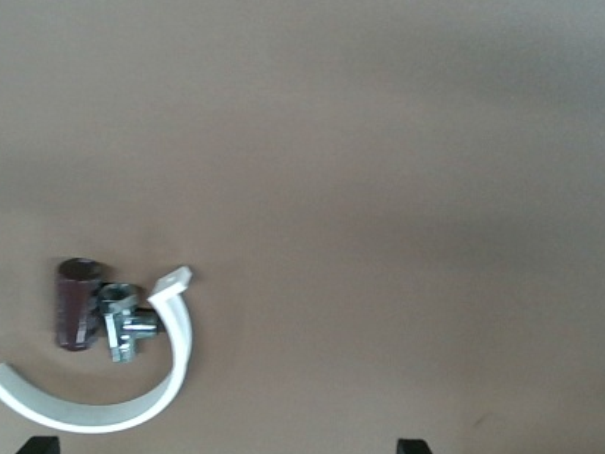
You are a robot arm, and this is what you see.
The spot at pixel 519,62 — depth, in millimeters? 349 millimeters
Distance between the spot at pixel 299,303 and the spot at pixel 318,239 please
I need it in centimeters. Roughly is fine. 5 centimeters
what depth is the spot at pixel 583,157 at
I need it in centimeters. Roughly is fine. 38 centimeters
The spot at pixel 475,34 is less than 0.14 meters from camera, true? no
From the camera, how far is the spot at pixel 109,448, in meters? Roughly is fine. 0.46 meters
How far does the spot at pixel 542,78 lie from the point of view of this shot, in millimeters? 353 millimeters
